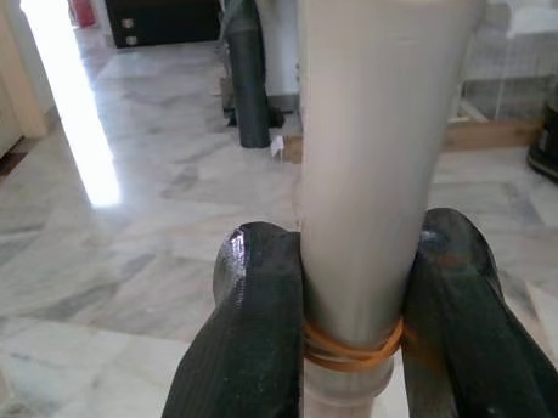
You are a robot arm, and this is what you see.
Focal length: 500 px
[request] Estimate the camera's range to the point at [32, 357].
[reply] 1.107m
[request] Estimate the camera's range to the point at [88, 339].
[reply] 1.139m
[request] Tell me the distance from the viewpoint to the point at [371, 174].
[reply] 0.071m
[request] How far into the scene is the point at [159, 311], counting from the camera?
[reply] 1.195m
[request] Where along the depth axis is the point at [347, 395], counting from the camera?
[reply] 0.099m
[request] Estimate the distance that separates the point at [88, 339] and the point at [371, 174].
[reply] 1.195m
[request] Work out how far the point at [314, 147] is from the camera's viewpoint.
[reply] 0.073m
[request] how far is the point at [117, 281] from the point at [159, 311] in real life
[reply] 0.186m
